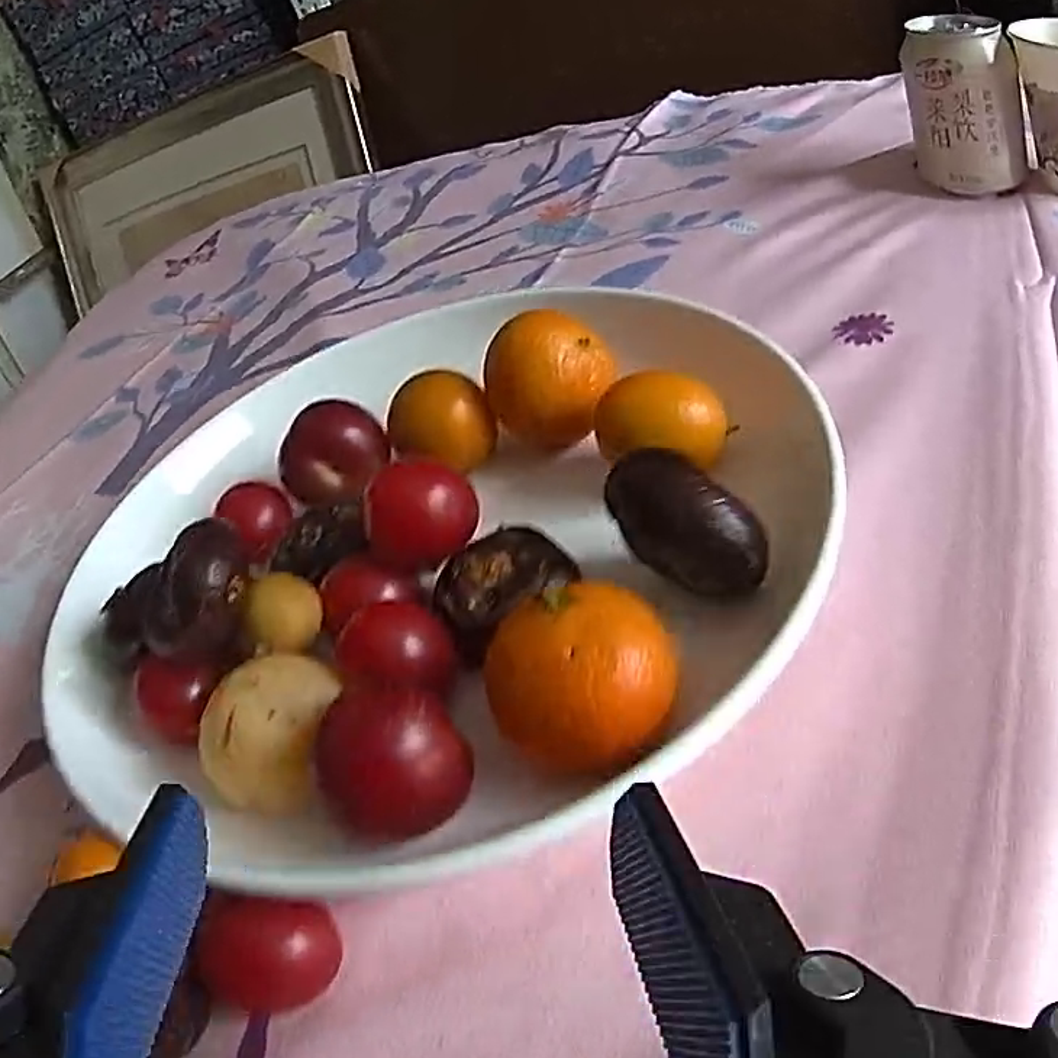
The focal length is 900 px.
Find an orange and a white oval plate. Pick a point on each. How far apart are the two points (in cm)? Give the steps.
Orange: at (579, 665), depth ≈ 18.9 cm
White oval plate: at (780, 463), depth ≈ 24.0 cm
Difference across the image ≈ 8.7 cm
Depth difference = 24.0 - 18.9 = 5.1 cm
Distance = sqrt(difference across the image^2 + depth difference^2) = sqrt(8.7^2 + 5.1^2) = 10.1 cm
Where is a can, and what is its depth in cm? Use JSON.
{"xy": [957, 64], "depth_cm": 32.1}
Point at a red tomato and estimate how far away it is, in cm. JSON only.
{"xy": [264, 954], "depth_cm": 18.3}
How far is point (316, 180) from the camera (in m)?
1.27
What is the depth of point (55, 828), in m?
0.27
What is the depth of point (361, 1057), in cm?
18.0
